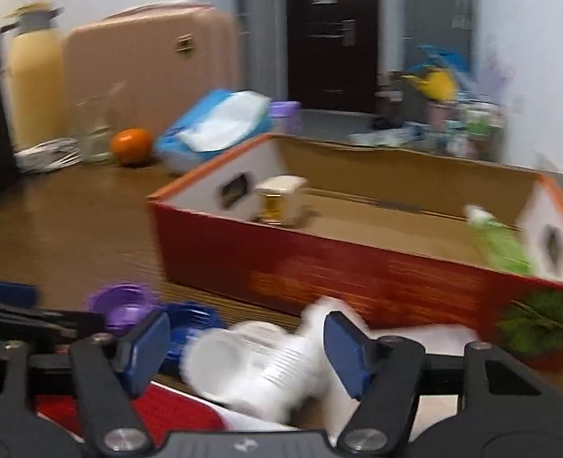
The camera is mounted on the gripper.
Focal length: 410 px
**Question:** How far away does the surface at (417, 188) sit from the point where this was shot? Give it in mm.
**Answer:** 439

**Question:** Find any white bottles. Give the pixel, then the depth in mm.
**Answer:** (273, 367), 212 mm

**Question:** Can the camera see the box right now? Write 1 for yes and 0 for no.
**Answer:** 1

